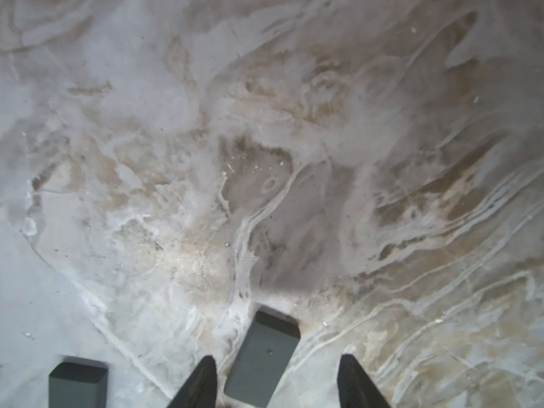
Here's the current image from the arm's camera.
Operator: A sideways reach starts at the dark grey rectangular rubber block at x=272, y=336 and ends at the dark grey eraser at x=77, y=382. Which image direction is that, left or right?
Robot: left
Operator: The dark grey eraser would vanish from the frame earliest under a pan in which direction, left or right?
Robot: right
